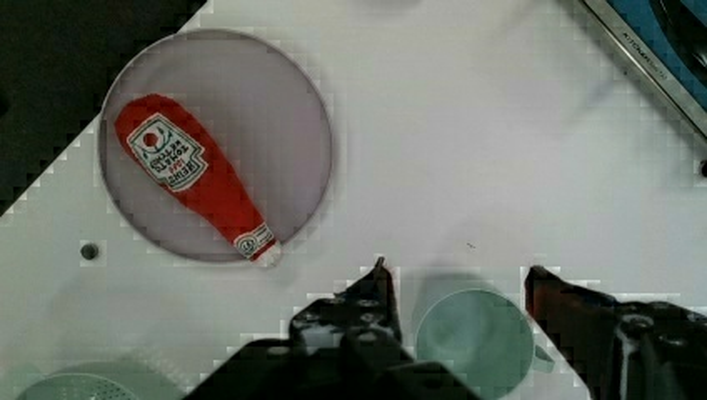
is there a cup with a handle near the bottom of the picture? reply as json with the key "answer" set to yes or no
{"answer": "yes"}
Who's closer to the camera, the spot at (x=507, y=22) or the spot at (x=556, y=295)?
the spot at (x=556, y=295)
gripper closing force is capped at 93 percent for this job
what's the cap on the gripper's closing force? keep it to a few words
93 percent
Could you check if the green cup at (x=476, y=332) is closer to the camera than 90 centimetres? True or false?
true
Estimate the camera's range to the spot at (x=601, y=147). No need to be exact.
61 centimetres
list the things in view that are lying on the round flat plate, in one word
ketchup
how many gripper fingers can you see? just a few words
two gripper fingers
